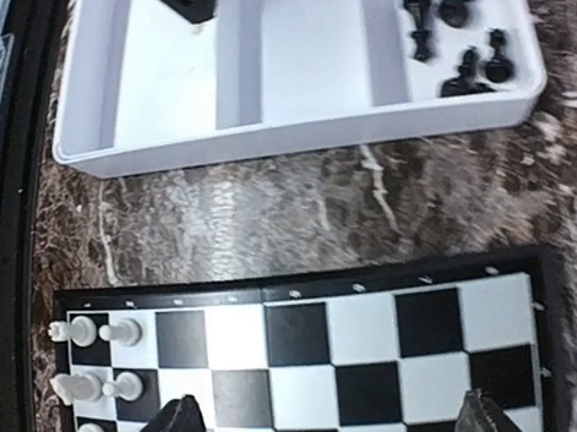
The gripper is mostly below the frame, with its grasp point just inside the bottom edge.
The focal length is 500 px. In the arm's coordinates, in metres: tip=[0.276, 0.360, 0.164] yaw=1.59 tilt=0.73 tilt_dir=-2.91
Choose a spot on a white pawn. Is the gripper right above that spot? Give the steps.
White pawn: at (125, 386)
Spot straight below the gripper: (384, 359)
Error right in the image ≈ -0.136 m
Error up in the image ≈ -0.022 m
Image right, in the arm's axes = (cos(yaw), sin(yaw)) = (cos(1.59), sin(1.59)) = (-0.019, 1.000)
Image up, in the arm's axes = (-sin(yaw), cos(yaw)) = (-1.000, -0.019)
Move = error right · image right + error up · image up = -0.136 · (-0.019, 1.000) + (-0.022) · (-1.000, -0.019) = (0.025, -0.136) m
New position = tip + move = (0.276, 0.360) + (0.025, -0.136) = (0.301, 0.224) m
Length of the move = √(0.025² + (-0.136)²) = 0.138 m
Lined up (within 0.02 m)? 0.138 ≥ 0.02, so no
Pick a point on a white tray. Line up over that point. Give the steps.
White tray: at (301, 65)
Spot straight below the gripper: (384, 359)
Error right in the image ≈ -0.044 m
Error up in the image ≈ 0.159 m
Image right, in the arm's axes = (cos(yaw), sin(yaw)) = (cos(1.59), sin(1.59)) = (-0.019, 1.000)
Image up, in the arm's axes = (-sin(yaw), cos(yaw)) = (-1.000, -0.019)
Move = error right · image right + error up · image up = -0.044 · (-0.019, 1.000) + 0.159 · (-1.000, -0.019) = (-0.158, -0.047) m
New position = tip + move = (0.276, 0.360) + (-0.158, -0.047) = (0.118, 0.313) m
Length of the move = √((-0.158)² + (-0.047)²) = 0.165 m
Lined up to begin with (within 0.02 m)? 0.165 ≥ 0.02, so no
